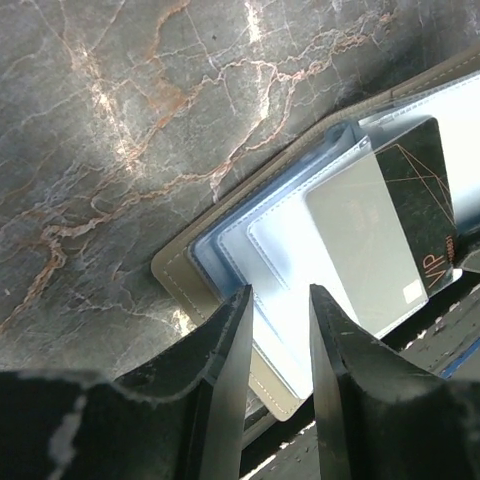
Query: in the photo, which way should the gripper shift sideways to get out of the way of the tan cover at (176, 272)?
[a] left [b] right
Result: b
Query: If the fingertips moved straight toward the wallet and could travel 2in, would they fall short of it?
[a] No [b] Yes
Result: a
